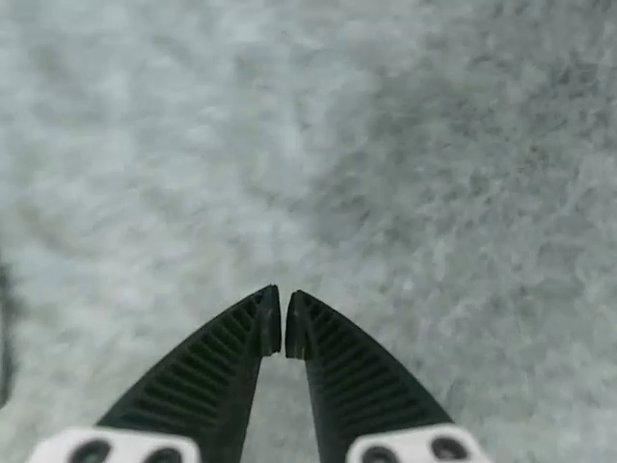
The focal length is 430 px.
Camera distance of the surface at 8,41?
It's roughly 12.4 centimetres from the lens.
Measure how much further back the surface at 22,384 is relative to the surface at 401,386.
Roughly 9.0 centimetres farther from the camera.
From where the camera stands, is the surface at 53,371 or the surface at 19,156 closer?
I'd say the surface at 19,156.
